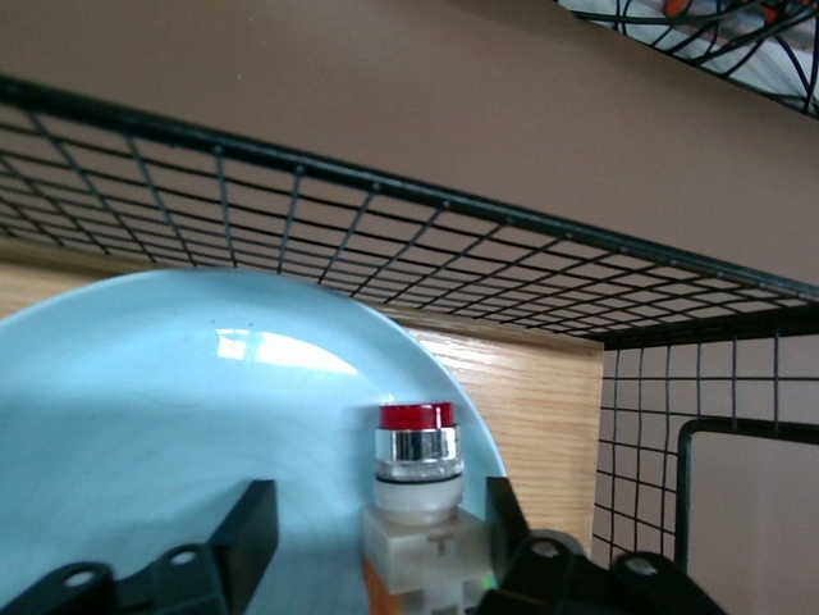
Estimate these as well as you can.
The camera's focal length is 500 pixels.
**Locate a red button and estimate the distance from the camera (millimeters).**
(417, 492), 140 mm

